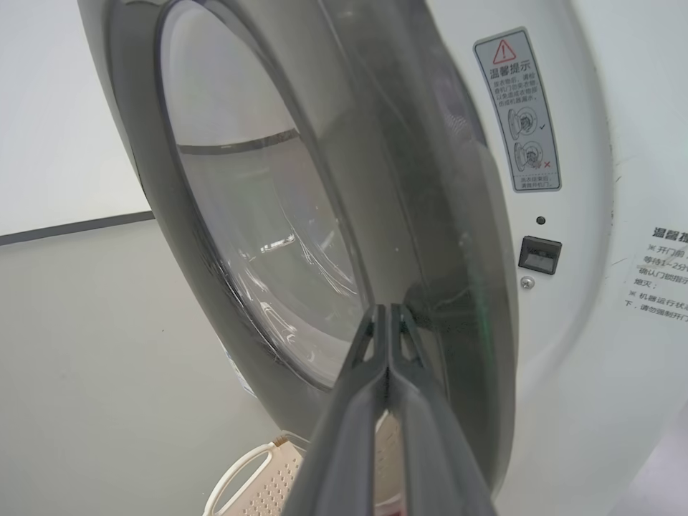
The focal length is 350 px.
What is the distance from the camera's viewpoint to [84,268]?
1299 mm

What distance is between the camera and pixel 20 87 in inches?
50.54

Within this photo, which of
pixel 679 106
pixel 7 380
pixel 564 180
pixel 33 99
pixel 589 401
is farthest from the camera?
pixel 33 99

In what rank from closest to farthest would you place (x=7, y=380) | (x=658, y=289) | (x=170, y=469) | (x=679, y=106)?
(x=679, y=106), (x=658, y=289), (x=170, y=469), (x=7, y=380)

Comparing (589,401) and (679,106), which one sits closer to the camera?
(679,106)

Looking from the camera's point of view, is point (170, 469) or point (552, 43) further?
point (170, 469)

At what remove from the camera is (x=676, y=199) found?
0.138 m

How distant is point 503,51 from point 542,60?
0.066 feet

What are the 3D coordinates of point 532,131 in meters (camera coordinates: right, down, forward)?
(0.102, -0.069, 0.181)

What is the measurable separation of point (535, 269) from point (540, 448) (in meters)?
0.150

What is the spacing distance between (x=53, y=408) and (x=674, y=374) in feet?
3.317

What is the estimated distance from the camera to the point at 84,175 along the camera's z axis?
1.471m

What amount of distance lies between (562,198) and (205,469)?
674mm

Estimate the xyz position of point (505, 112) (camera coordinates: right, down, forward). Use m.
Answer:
(0.088, -0.080, 0.185)

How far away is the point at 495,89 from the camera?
183 mm

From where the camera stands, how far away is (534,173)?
19.0cm

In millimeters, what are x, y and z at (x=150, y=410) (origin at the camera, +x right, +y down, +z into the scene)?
(-389, 306, 730)

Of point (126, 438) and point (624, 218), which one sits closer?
point (624, 218)

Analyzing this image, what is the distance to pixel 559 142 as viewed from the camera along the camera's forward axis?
0.572ft

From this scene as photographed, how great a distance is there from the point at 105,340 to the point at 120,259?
48.8 cm

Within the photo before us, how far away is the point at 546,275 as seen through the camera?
209mm

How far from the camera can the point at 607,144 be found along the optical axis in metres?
0.157
